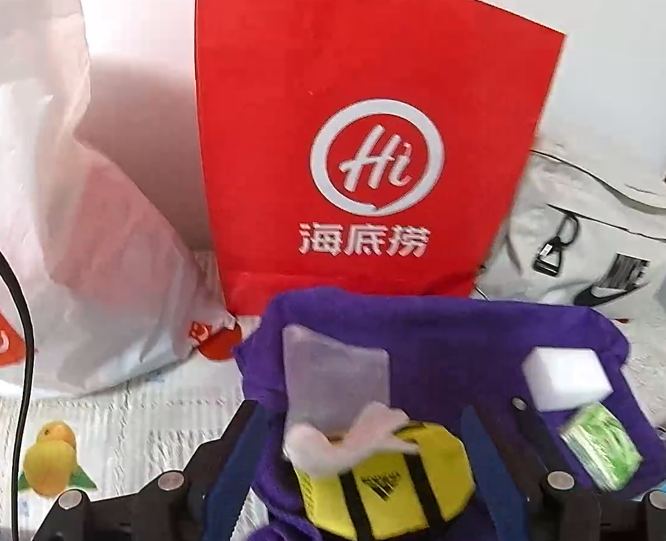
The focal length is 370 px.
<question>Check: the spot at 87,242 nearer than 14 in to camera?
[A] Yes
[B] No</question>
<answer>A</answer>
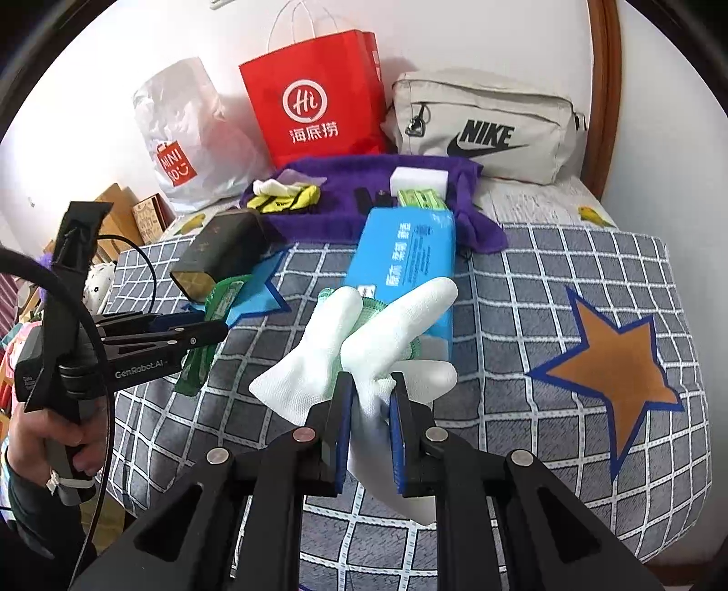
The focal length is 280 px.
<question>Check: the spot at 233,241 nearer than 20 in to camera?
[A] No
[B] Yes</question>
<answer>B</answer>
